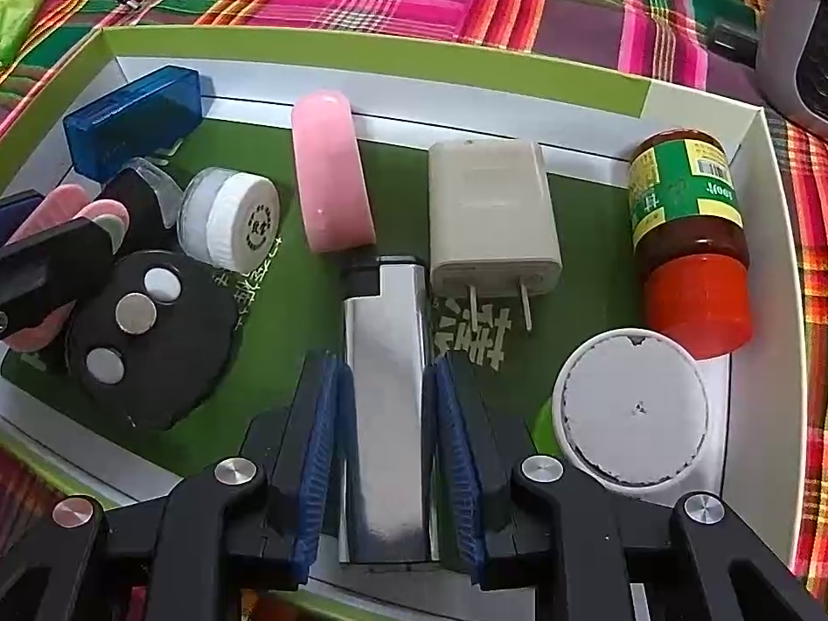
the pink case at column 332, row 184 width across: 2 cm
closest to lens, the white-capped small jar at column 228, row 215 or the white round lid at column 633, row 412: the white round lid
nearest pick (the red-capped jar at column 690, row 232, the pink case at column 332, row 184): the red-capped jar
deeper object, the silver lighter at column 385, row 433 vs the blue translucent case at column 135, row 132: the blue translucent case
sensor-to-white charger plug at column 490, row 215 distance: 13 cm
